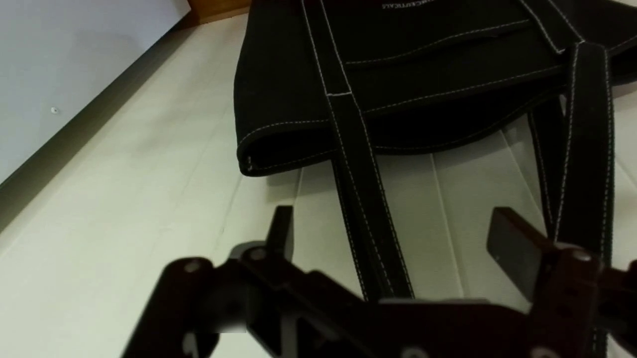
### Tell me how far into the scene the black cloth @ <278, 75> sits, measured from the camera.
15 inches

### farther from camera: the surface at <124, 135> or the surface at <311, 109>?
the surface at <124, 135>

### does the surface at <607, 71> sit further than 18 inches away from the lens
nope

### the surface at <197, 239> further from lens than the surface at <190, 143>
nope

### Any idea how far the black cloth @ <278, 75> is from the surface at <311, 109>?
3 inches

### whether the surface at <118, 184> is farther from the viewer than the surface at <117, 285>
yep

